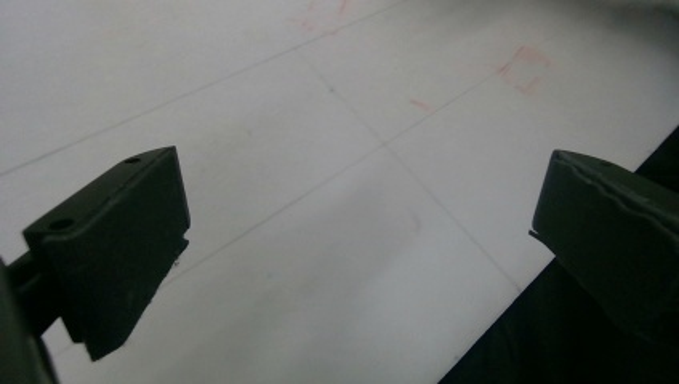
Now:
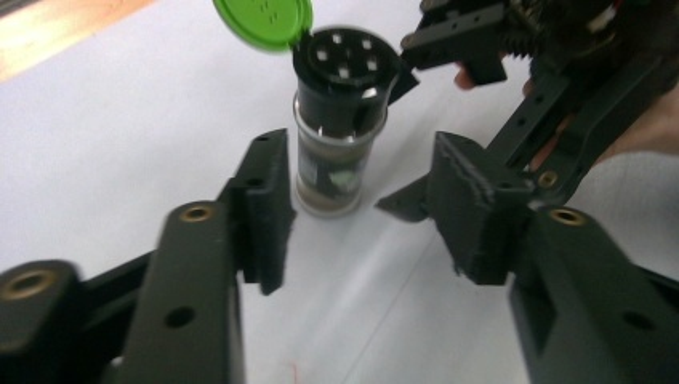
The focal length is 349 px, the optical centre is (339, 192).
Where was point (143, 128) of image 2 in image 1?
out of view
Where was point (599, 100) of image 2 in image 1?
out of view
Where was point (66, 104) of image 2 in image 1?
out of view
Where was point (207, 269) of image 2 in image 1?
on the gripper
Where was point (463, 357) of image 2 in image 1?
[456, 30]
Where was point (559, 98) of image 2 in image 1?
out of view
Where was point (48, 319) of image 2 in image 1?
on the gripper
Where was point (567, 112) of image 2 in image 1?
out of view
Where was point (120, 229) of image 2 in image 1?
out of view
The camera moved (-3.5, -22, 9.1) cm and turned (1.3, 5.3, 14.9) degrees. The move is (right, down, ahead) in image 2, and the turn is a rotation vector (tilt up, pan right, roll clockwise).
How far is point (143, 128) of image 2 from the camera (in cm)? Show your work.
Match in image 1: out of view, so can't triangulate
Depth by eye ≈ 23.2 cm
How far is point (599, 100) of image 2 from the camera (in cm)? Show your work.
Match in image 1: out of view, so can't triangulate
Depth by eye ≈ 11.7 cm
